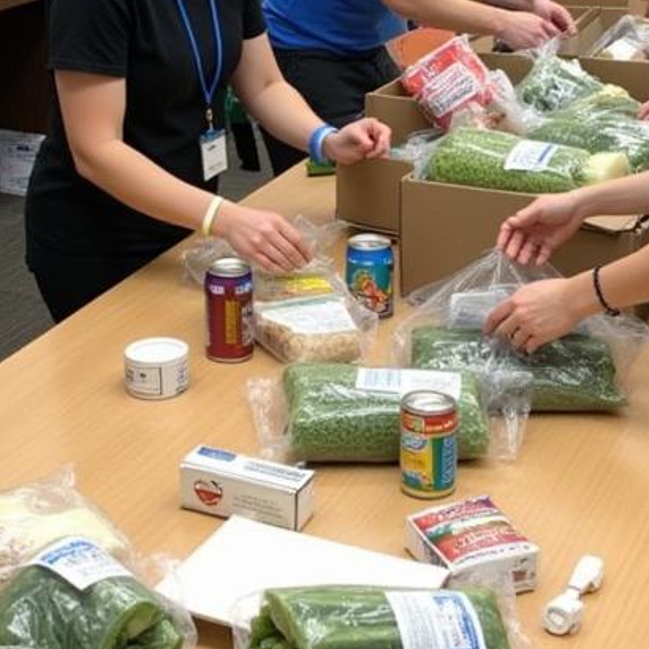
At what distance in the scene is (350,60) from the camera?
3.23 m

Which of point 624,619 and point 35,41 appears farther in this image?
point 35,41

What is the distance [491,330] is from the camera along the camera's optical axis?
188 centimetres

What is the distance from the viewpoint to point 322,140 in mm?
2381

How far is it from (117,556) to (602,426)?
2.23 ft

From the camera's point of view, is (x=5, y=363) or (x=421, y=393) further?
(x=5, y=363)

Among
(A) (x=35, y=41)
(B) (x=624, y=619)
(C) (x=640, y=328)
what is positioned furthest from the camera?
(A) (x=35, y=41)

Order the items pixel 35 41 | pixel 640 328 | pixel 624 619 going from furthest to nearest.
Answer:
1. pixel 35 41
2. pixel 640 328
3. pixel 624 619

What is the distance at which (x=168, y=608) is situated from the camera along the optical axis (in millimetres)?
1320

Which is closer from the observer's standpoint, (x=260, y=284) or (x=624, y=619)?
(x=624, y=619)

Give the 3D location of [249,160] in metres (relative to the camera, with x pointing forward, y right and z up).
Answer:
(5.11, -0.26, 0.57)

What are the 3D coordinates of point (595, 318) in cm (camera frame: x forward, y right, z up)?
(193, 36, 1)

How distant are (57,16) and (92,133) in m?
0.17

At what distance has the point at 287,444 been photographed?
1.74 metres

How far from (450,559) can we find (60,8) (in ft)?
3.43

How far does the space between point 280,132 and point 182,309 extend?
1.50 feet

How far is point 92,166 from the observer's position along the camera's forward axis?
2.15m

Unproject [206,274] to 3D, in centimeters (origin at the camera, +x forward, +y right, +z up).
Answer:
(200, -16, 7)

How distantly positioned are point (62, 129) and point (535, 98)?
0.83 metres

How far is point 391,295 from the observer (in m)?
2.17

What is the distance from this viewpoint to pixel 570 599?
1441 millimetres

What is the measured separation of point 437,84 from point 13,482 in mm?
1055

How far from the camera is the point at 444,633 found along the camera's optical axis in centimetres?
128
